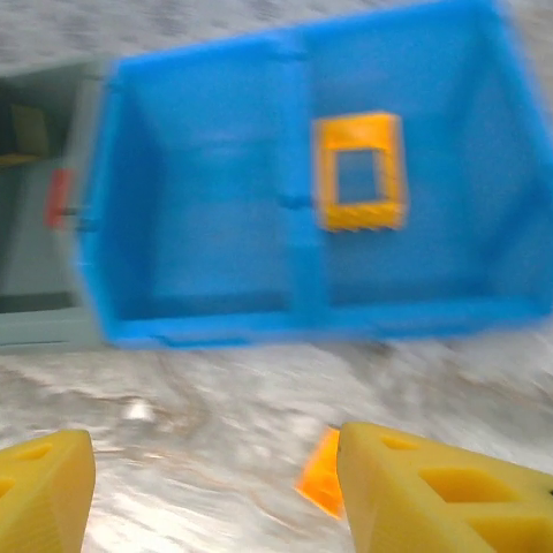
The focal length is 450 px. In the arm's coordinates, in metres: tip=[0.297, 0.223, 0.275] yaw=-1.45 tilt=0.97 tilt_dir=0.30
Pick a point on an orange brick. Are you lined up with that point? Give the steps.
Orange brick: pixel (318, 477)
Going straight down, the gripper lands at: (304, 499)
Error right in the image ≈ 0.011 m
Error up in the image ≈ 0.013 m
Image right, in the arm's axes = (cos(yaw), sin(yaw)) = (cos(-1.45), sin(-1.45)) = (0.121, -0.993)
Image up, in the arm's axes = (-sin(yaw), cos(yaw)) = (0.993, 0.121)
Move = error right · image right + error up · image up = 0.011 · (0.121, -0.993) + 0.013 · (0.993, 0.121) = (0.014, -0.009) m
New position = tip + move = (0.297, 0.223) + (0.014, -0.009) = (0.311, 0.214) m
Distance to move = √(0.014² + (-0.009)²) = 0.017 m
Lined up (within 0.02 m)? 0.017 < 0.02, so yes
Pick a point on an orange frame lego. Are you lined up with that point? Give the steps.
Orange frame lego: pixel (358, 173)
Going straight down, the gripper lands at: (304, 499)
Error right in the image ≈ 0.078 m
Error up in the image ≈ 0.264 m
Image right, in the arm's axes = (cos(yaw), sin(yaw)) = (cos(-1.45), sin(-1.45)) = (0.121, -0.993)
Image up, in the arm's axes = (-sin(yaw), cos(yaw)) = (0.993, 0.121)
Move = error right · image right + error up · image up = 0.078 · (0.121, -0.993) + 0.264 · (0.993, 0.121) = (0.272, -0.046) m
New position = tip + move = (0.297, 0.223) + (0.272, -0.046) = (0.569, 0.177) m
Distance to move = √(0.272² + (-0.046)²) = 0.276 m
Lined up (within 0.02 m)? 0.276 ≥ 0.02, so no
